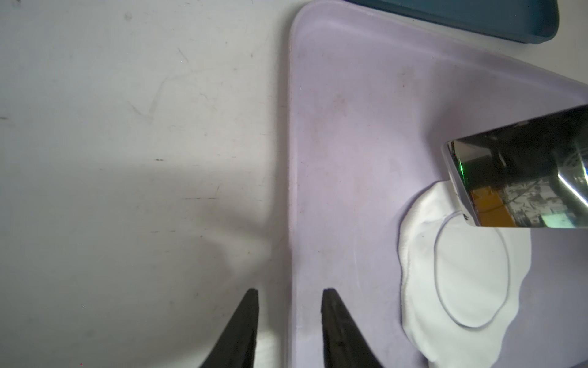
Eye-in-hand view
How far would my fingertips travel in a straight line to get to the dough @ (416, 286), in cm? 9.7
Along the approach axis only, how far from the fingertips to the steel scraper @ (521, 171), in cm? 5.0
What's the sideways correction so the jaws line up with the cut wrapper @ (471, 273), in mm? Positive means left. -136
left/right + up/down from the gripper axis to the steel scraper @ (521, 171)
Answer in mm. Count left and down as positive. -139, -36
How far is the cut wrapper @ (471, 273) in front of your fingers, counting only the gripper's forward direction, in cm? 4.6
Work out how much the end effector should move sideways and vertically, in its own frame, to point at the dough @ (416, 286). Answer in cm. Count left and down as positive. -8.5, 3.5
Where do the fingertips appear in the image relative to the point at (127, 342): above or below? above
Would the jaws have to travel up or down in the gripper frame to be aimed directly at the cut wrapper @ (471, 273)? down
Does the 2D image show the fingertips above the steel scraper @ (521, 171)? no
